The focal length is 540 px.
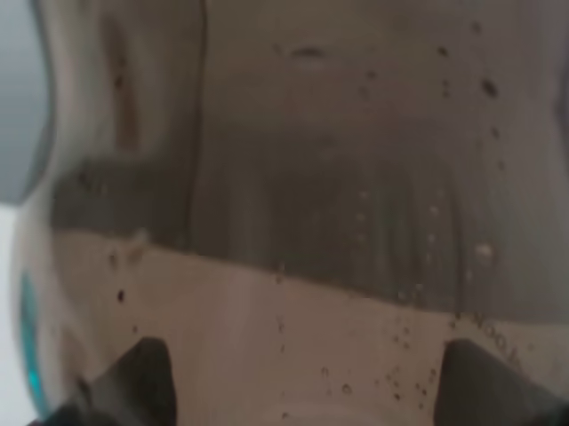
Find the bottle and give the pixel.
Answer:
(293,177)

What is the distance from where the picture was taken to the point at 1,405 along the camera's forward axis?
282 millimetres
